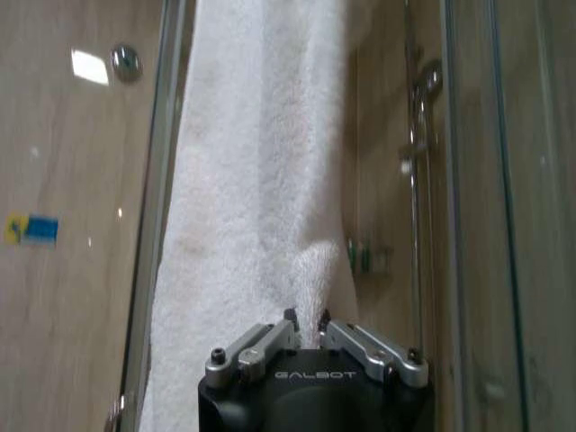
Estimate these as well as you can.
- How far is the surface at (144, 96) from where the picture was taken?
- roughly 102.7 cm
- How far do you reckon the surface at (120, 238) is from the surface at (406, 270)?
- roughly 97.2 cm
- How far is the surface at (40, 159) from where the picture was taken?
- roughly 89.5 cm
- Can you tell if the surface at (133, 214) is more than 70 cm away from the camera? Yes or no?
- yes
